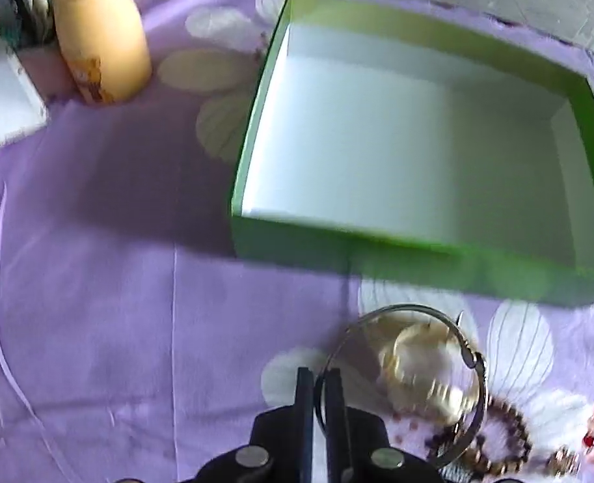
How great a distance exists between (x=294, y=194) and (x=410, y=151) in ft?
0.331

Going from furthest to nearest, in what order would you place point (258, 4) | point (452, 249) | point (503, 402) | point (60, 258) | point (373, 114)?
point (258, 4) > point (373, 114) > point (60, 258) > point (503, 402) > point (452, 249)

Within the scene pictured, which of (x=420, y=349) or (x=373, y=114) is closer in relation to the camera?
(x=420, y=349)

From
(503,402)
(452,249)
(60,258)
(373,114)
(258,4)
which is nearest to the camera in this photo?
(452,249)

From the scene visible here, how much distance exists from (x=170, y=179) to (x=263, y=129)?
0.256 feet

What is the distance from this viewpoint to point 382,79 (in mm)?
330

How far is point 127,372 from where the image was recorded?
226mm

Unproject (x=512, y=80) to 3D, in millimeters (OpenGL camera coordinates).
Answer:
(192, 151, -306)

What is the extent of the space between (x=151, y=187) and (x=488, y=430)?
291 mm

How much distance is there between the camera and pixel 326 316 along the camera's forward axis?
0.818 feet

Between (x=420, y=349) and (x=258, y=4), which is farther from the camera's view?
(x=258, y=4)

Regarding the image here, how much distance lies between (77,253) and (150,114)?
0.414 ft

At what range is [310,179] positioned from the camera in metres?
0.285

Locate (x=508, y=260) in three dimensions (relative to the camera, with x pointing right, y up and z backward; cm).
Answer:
(11.4, -0.9, -19.5)

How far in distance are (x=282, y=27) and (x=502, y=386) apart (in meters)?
0.301

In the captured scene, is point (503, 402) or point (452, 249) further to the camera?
point (503, 402)

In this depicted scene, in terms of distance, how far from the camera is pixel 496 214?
0.938 ft

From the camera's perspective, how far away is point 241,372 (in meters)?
0.232

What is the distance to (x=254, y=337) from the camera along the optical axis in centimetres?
24.1

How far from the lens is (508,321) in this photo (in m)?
0.257

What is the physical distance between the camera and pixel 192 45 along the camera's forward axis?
1.106ft

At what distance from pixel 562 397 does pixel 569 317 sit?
0.064 meters

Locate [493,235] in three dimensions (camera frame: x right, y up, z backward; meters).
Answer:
(0.148, 0.007, -0.279)
